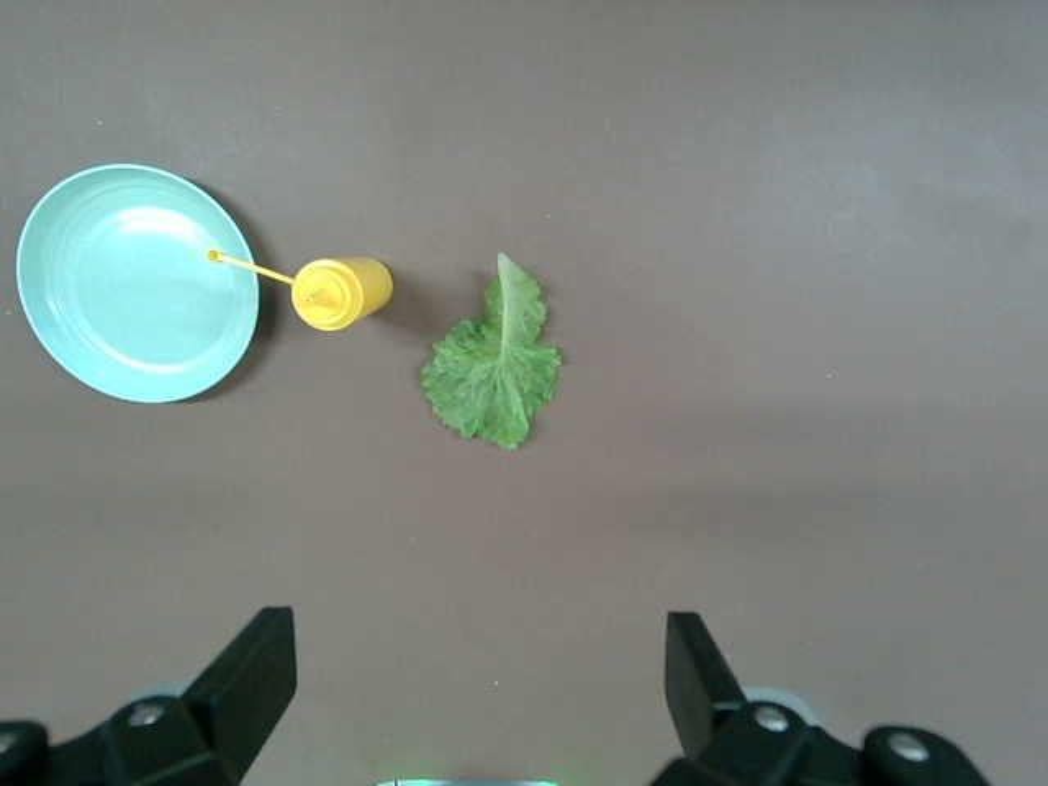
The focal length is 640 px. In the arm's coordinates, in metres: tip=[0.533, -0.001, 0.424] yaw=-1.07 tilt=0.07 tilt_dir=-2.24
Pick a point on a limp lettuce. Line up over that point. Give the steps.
Limp lettuce: at (495, 362)
Going straight down, the gripper lands at: (498, 379)
Gap right in the picture ~ -0.003 m
Gap up in the picture ~ 0.016 m
Picture right, in the arm's axes = (cos(yaw), sin(yaw)) = (cos(-1.07), sin(-1.07)) = (0.480, -0.877)
Picture up, in the arm's axes = (-sin(yaw), cos(yaw)) = (0.877, 0.480)
Move = gap right * picture right + gap up * picture up = -0.003 * (0.480, -0.877) + 0.016 * (0.877, 0.480) = (0.013, 0.010) m
New position = tip + move = (0.533, -0.001) + (0.013, 0.010) = (0.546, 0.009) m
Length of the move = sqrt(0.013**2 + 0.010**2) = 0.016 m
Lined up to begin with (within 0.02 m)? 0.016 < 0.02, so yes
